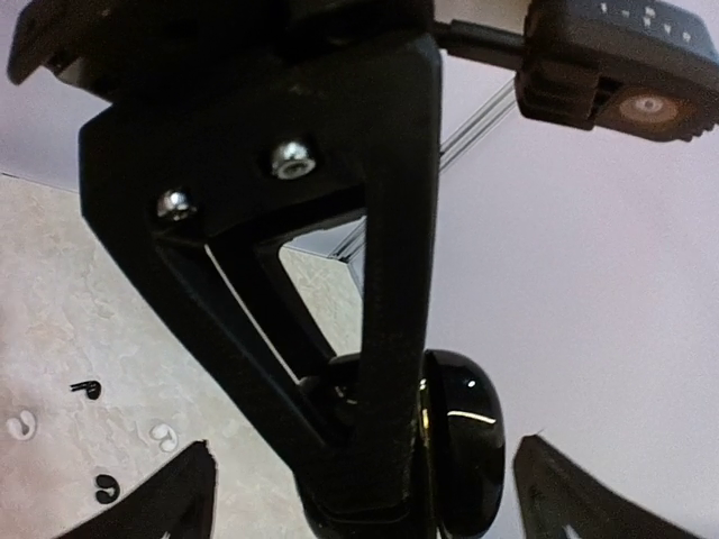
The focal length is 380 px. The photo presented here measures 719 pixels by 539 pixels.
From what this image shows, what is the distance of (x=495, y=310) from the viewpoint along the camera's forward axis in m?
0.592

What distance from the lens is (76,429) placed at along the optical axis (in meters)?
0.254

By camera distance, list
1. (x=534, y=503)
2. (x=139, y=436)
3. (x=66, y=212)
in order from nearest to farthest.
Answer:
1. (x=534, y=503)
2. (x=139, y=436)
3. (x=66, y=212)

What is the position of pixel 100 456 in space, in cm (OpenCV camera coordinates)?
(-23.1, 16.7, 25.6)

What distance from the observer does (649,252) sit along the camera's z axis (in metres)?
0.440

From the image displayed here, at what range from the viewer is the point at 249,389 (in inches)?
2.37

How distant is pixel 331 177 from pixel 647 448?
58.4cm

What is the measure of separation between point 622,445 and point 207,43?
0.606 m

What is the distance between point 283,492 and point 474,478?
37.9cm

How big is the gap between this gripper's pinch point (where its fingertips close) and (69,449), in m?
0.310

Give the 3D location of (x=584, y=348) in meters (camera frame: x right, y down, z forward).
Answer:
(0.325, 0.117, 0.485)

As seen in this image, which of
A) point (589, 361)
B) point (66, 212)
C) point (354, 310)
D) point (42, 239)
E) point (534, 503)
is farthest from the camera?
point (354, 310)

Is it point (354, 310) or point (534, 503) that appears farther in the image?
point (354, 310)

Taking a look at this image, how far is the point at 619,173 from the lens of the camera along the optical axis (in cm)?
48.4

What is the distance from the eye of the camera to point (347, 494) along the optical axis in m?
0.063

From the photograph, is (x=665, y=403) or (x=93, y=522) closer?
(x=93, y=522)

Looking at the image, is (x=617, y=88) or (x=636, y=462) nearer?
(x=617, y=88)

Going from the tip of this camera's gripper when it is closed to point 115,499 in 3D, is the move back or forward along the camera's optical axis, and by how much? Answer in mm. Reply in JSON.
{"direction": "forward", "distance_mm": 147}

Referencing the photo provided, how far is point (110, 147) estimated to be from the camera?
1.96 inches

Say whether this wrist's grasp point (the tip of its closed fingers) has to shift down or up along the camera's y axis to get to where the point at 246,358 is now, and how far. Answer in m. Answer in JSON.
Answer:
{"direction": "up", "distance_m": 0.038}

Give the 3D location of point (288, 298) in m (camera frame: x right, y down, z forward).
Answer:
(-0.018, 0.007, 0.095)

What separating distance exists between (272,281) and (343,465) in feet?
0.158

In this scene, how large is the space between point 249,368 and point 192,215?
2.6cm

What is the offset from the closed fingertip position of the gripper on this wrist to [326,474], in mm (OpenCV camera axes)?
(-7, -16, -31)

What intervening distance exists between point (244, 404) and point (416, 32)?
6.2cm

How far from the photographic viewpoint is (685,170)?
410 mm

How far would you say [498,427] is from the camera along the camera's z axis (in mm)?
68
